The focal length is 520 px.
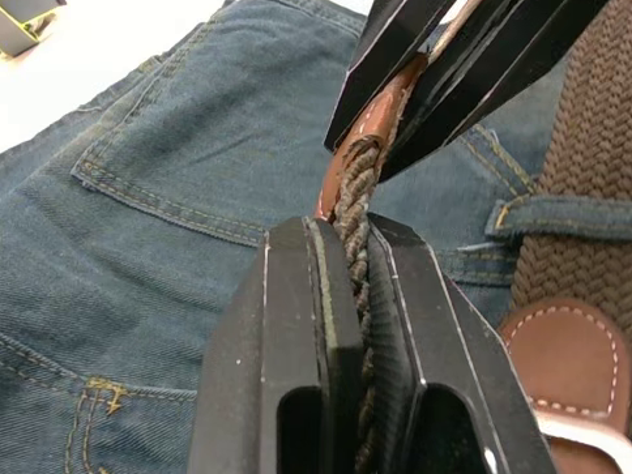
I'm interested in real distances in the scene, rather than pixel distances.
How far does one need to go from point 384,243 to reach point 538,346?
2.99 inches

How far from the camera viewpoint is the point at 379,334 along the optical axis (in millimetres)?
68

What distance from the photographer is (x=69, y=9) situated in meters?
0.514

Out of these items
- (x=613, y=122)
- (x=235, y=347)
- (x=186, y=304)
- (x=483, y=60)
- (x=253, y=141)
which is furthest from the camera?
(x=253, y=141)

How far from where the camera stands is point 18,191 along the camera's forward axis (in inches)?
8.87

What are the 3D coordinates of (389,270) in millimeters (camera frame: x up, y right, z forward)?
(-5, 10, 71)

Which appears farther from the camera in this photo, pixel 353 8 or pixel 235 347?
pixel 353 8

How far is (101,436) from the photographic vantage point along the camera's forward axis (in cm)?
16.7

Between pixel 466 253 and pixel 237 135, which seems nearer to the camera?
pixel 466 253

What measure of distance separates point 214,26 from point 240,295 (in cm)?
27.2

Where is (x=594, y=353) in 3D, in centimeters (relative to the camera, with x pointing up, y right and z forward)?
(-2.8, 6.6, 12.5)

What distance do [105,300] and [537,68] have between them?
6.87 inches

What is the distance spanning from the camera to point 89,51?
427 mm

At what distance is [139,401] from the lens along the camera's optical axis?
0.171 m

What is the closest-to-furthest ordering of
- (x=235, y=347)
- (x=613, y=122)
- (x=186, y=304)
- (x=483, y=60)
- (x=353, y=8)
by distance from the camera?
1. (x=235, y=347)
2. (x=483, y=60)
3. (x=613, y=122)
4. (x=186, y=304)
5. (x=353, y=8)

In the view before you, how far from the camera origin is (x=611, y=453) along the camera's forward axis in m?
0.109

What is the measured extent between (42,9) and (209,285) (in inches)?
16.42

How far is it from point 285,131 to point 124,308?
0.114 m

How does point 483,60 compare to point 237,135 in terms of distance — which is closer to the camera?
point 483,60

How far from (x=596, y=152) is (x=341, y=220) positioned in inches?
4.51

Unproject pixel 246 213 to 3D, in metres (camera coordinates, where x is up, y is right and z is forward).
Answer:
(0.010, -0.031, 0.224)

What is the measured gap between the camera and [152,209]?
23.4 cm

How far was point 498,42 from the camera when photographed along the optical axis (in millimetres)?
100
